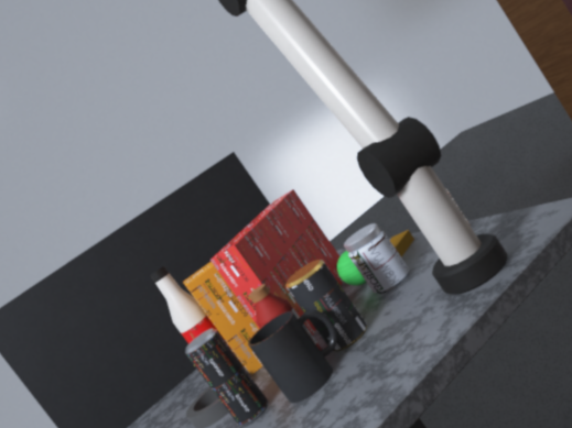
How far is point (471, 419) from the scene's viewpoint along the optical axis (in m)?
2.047

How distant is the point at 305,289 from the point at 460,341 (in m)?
0.242

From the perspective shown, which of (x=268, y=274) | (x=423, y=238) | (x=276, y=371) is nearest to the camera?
(x=276, y=371)

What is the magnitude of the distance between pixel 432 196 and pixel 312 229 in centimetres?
44.4

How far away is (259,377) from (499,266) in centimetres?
43.3

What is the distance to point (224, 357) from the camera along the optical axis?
840 mm

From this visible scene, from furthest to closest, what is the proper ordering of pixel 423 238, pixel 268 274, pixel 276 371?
pixel 423 238 > pixel 268 274 > pixel 276 371

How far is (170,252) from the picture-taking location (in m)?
1.519

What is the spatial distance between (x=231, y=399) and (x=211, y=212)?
2.588 ft

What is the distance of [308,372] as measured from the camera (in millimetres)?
802

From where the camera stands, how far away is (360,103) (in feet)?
2.572

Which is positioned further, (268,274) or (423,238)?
(423,238)

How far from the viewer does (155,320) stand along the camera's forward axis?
58.24 inches

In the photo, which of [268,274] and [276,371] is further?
[268,274]

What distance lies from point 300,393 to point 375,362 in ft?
0.362

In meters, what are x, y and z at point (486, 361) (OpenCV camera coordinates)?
(0.760, 0.559, 2.310)

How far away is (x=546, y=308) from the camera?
237.8cm

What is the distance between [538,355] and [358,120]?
1.676 meters

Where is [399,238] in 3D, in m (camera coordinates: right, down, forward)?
(0.211, 0.045, 1.134)

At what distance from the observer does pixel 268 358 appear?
2.631 feet

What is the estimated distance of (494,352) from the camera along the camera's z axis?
91.76 inches

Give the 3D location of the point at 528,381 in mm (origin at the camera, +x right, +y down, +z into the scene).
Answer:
(810, 559, 2036)
